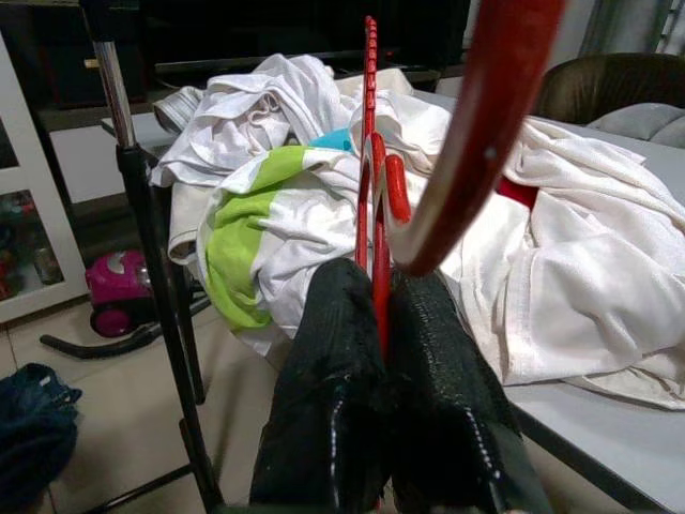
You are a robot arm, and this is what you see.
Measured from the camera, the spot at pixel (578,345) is 0.258 m away.
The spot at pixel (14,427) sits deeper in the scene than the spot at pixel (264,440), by 0.867 m.
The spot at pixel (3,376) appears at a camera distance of 1.115 m.
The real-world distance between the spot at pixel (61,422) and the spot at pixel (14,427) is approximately 0.085 m.
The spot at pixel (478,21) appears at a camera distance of 0.044 m.
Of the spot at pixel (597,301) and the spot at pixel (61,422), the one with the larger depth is the spot at pixel (61,422).
